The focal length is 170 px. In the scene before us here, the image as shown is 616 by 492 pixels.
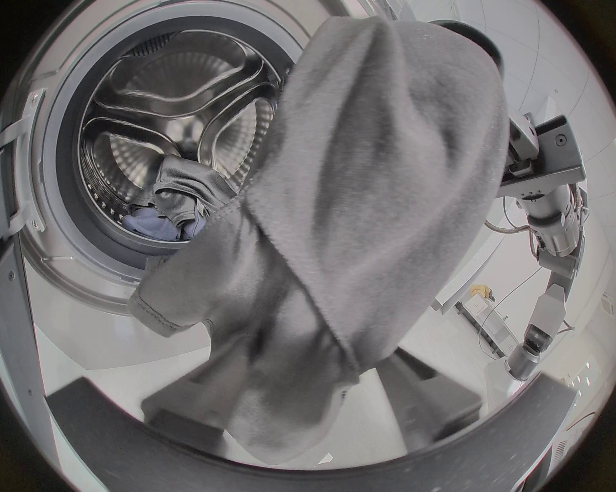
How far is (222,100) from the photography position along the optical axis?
27.8cm

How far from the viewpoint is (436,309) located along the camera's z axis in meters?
1.356

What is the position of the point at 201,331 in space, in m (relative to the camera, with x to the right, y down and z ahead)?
(-0.235, 0.190, 0.305)

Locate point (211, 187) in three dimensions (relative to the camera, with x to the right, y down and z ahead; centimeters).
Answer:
(-15.8, -9.6, 24.5)

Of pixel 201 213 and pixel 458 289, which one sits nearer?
pixel 201 213

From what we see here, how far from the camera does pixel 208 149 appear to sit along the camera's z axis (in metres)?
0.328

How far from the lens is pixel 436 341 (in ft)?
3.128

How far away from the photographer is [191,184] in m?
0.226

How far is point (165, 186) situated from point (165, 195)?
0.61 inches

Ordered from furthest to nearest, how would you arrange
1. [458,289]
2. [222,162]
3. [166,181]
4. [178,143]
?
[458,289]
[222,162]
[178,143]
[166,181]

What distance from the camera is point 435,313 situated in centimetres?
132.5

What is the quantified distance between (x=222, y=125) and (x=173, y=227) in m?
0.271

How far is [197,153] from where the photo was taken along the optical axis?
0.315m

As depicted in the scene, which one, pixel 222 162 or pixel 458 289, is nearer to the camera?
pixel 222 162

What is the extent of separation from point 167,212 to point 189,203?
0.039m

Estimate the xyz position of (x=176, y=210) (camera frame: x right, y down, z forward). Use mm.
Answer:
(-208, -54, 220)

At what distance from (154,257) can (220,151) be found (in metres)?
0.299

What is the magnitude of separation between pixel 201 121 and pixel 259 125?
161 mm

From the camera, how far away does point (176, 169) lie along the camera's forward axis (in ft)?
0.714

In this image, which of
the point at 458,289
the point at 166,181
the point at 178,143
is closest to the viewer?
the point at 166,181

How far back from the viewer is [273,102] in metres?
0.359

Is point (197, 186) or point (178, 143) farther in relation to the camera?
point (178, 143)

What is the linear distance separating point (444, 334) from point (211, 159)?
1.882 m
